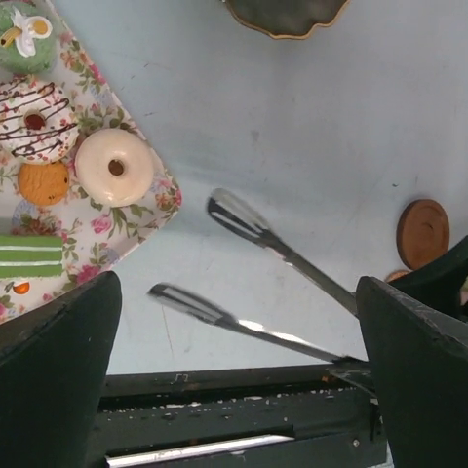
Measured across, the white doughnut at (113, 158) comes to 6.7 centimeters.
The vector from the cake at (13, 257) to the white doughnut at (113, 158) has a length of 11.7 centimeters.
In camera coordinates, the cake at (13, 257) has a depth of 33.4 centimeters.
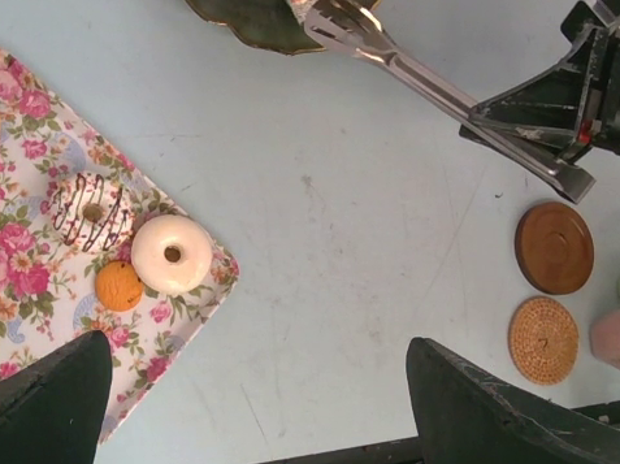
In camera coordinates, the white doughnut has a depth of 48.2 centimeters.
